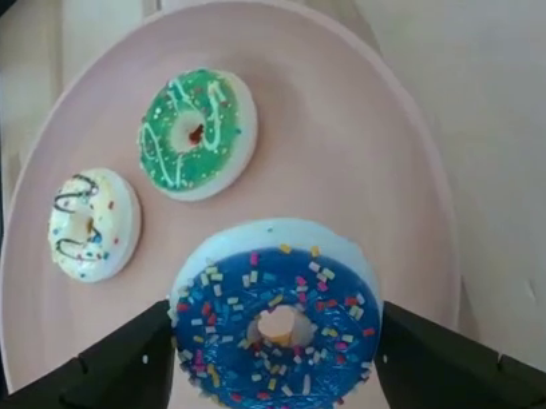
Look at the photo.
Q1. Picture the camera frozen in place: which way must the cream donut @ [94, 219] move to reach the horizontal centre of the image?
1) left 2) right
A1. 2

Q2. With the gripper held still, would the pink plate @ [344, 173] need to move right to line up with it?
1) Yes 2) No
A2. 2

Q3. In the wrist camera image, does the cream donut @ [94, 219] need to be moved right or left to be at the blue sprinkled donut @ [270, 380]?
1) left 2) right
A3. 2

